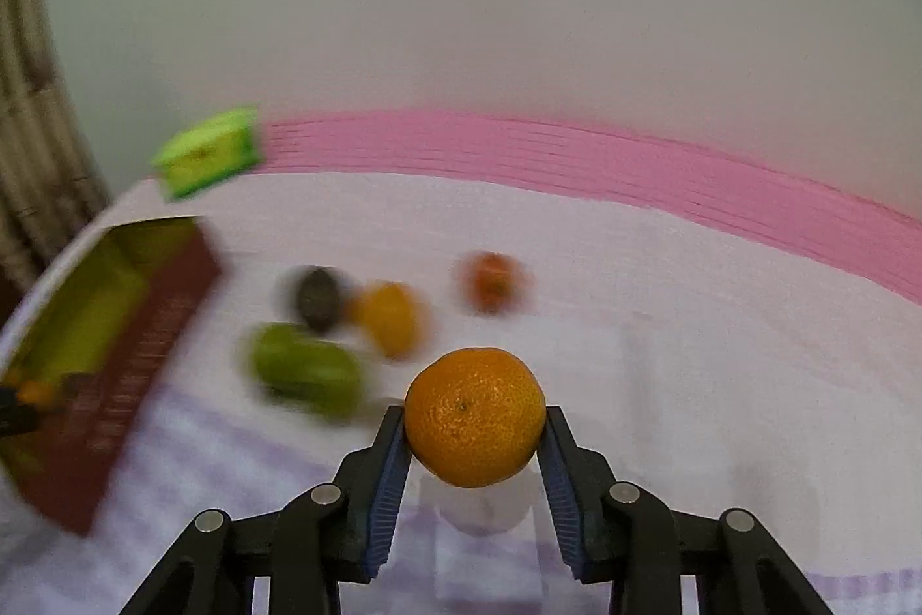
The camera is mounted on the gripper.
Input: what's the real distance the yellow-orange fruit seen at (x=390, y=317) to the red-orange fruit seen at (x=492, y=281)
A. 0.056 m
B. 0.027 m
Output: A
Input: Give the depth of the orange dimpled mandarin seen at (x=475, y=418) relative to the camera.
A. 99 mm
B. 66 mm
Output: A
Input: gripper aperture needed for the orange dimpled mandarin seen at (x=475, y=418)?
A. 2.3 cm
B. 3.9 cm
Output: B
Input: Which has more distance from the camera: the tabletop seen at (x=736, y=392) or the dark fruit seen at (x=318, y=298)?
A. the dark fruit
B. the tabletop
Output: A
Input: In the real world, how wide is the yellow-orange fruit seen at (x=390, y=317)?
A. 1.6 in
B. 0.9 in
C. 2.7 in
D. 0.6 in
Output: A
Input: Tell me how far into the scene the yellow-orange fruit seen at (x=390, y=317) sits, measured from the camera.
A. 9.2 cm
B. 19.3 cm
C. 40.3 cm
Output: B
